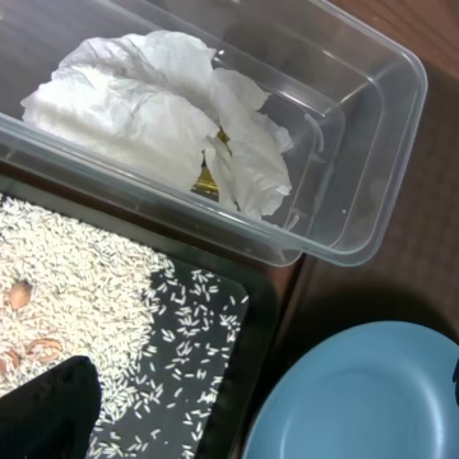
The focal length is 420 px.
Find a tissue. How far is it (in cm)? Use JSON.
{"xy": [137, 100], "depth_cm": 22.1}
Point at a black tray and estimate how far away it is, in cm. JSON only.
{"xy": [227, 418], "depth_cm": 28.8}
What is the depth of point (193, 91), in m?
0.261
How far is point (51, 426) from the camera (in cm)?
7.8
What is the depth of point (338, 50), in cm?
25.2
